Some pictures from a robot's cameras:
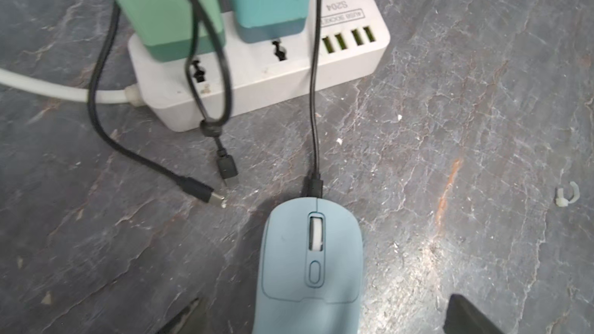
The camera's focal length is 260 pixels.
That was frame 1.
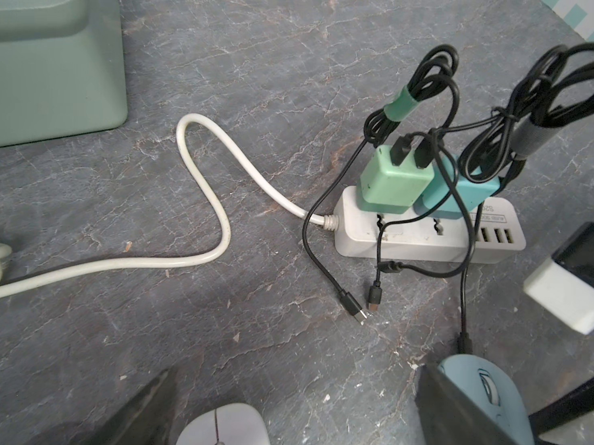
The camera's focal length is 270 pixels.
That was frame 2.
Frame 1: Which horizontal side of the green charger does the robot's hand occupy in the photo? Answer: right
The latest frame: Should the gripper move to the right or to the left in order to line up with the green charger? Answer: right
